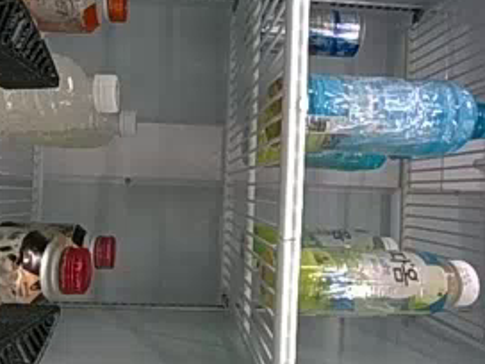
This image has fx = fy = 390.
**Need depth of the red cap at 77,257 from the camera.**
Roughly 11.9 inches.

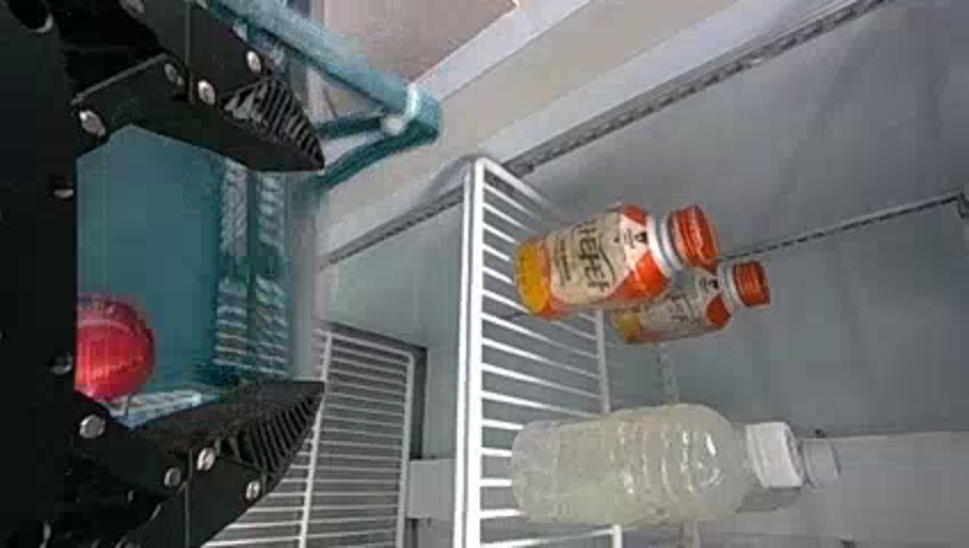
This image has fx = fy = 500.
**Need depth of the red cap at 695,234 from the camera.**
Roughly 11.6 inches.

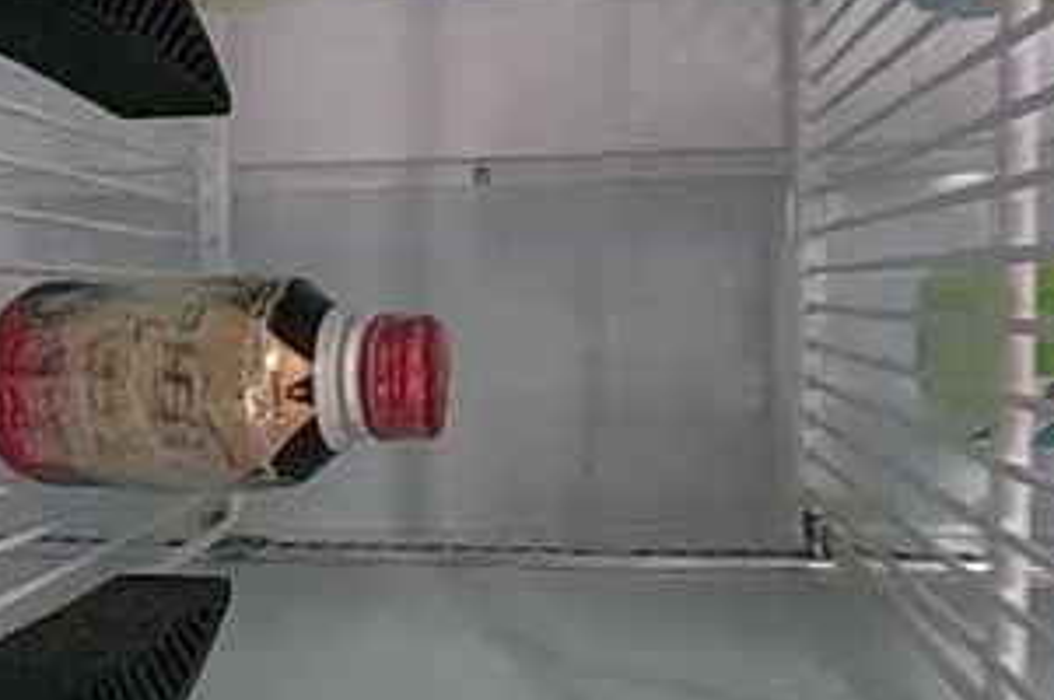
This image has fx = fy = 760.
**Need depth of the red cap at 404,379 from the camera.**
Roughly 8.4 inches.

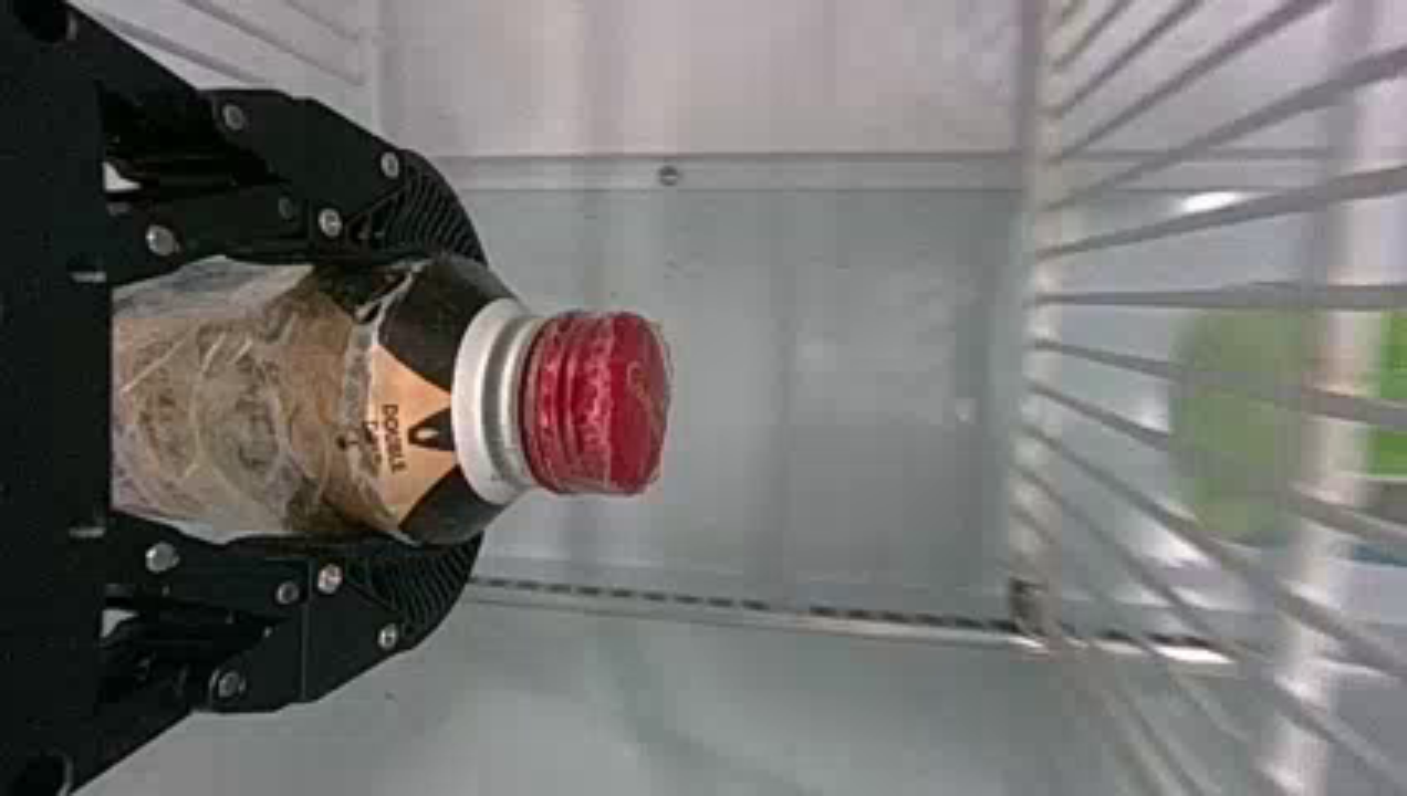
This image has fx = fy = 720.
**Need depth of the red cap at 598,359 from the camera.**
Roughly 5.8 inches.

